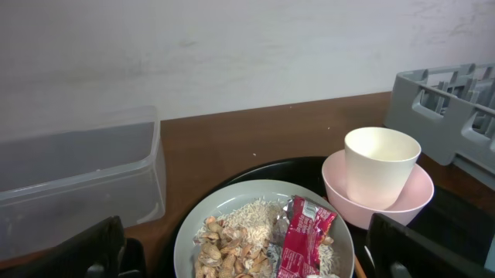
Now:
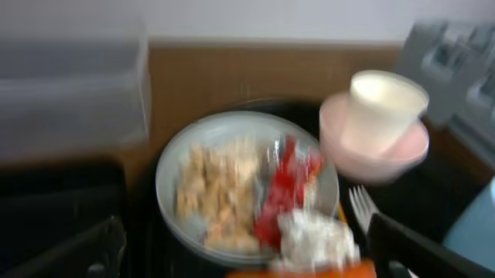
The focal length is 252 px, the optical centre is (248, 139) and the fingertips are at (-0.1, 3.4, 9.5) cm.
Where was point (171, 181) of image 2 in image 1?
[188, 258]
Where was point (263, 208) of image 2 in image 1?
[279, 276]
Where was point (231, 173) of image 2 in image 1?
[245, 242]
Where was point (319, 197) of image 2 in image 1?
[334, 257]
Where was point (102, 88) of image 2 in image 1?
[121, 174]
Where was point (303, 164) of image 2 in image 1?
[313, 225]
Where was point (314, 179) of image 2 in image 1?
[327, 239]
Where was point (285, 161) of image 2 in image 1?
[295, 224]
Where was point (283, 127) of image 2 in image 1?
[290, 191]
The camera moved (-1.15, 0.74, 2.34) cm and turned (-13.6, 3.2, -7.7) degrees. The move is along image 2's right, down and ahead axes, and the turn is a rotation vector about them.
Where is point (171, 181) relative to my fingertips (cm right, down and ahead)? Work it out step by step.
Match in image 1: (188, 258)
Lens distortion: small
With the camera's turn undone = (188, 258) rotated by (13.6, -3.2, 7.7) degrees = (167, 183)
Parallax in x = 167 - 171 = -4 px, too small to triangulate
Depth by eye ≈ 25.7 cm
Right of the camera = (x - centre x) · depth / focal length = (171 - 248) · 25.7 / 252 = -7.9 cm
Down from the camera = (y - centre y) · depth / focal length = (181 - 139) · 25.7 / 252 = 4.3 cm
Offset = (right, down, depth) - fingertips = (-7.9, 4.3, 25.7) - (-0.1, 3.4, 9.5) = (-7.8, 0.9, 16.2) cm
Between the fingers? no
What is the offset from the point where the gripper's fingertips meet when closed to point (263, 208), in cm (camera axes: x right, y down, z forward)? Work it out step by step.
Match in image 1: (279, 276)
Lens distortion: small
With the camera's turn undone = (279, 276) rotated by (13.6, -3.2, 7.7) degrees = (250, 208)
Parallax in x = 250 - 263 = -13 px
Pixels from centre = 250 - 248 = 2 px
Depth = (focal length · move right - pixels from centre · move ahead) / parallax = (252 · (-1.15) - 2 · 2.34) / (-13) = (-289.8 - 4.68) / (-13) = -294.48 / (-13) = 22.7 cm
Right of the camera = (x - centre x) · depth / focal length = (263 - 248) · 22.7 / 252 = 1.4 cm
Down from the camera = (y - centre y) · depth / focal length = (208 - 139) · 22.7 / 252 = 6.2 cm
Offset = (right, down, depth) - fingertips = (1.4, 6.2, 22.7) - (-0.1, 3.4, 9.5) = (1.5, 2.8, 13.2) cm
Between the fingers? no
